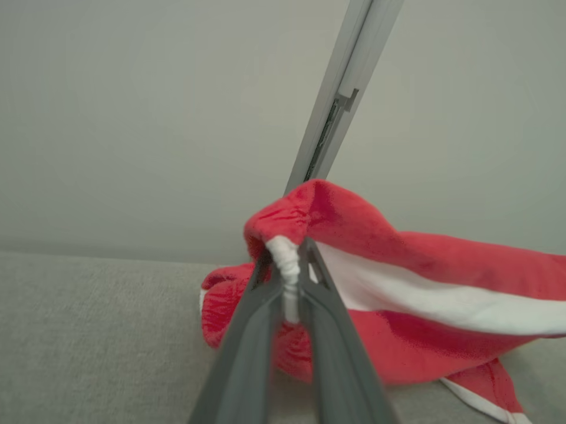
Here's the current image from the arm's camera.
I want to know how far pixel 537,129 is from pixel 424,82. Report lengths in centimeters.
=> 31.1cm
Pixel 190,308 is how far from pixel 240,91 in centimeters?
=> 32.7cm
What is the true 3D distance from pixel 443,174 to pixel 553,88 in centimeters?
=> 25.3cm
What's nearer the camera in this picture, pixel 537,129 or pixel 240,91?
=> Pixel 240,91
